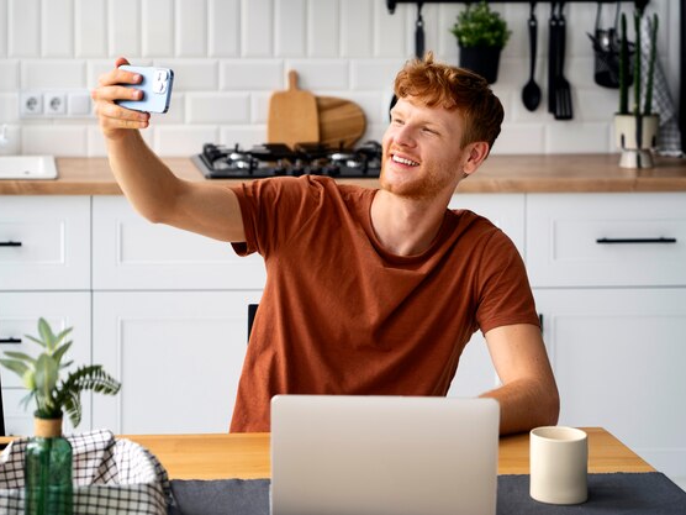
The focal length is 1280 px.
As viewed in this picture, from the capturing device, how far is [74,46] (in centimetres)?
380

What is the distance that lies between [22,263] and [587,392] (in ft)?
4.90

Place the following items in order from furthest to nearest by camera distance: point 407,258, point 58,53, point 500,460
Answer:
point 58,53 > point 407,258 > point 500,460

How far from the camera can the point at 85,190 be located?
10.4ft

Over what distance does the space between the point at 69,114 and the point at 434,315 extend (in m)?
2.06

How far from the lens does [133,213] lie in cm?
320

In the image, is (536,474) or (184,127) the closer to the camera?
(536,474)

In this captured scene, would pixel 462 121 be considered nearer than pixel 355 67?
Yes

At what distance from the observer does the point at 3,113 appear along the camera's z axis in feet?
12.5

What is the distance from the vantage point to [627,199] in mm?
3292

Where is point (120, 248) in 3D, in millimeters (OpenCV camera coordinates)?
(-560, -22, 3211)

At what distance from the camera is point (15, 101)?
381cm

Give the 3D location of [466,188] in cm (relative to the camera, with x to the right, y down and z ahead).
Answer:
(31, -17, 322)

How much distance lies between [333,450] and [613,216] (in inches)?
81.9

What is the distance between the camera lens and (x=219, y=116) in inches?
152

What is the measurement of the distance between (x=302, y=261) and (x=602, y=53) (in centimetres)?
200

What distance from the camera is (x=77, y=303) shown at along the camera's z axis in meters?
3.21

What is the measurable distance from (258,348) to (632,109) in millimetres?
2154

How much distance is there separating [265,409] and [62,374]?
1.25m

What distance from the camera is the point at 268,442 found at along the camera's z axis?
5.74 feet

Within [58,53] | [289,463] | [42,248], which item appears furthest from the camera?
[58,53]

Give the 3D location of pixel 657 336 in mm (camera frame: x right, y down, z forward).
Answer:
(826, 208, 3352)

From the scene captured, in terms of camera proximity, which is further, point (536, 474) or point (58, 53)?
point (58, 53)
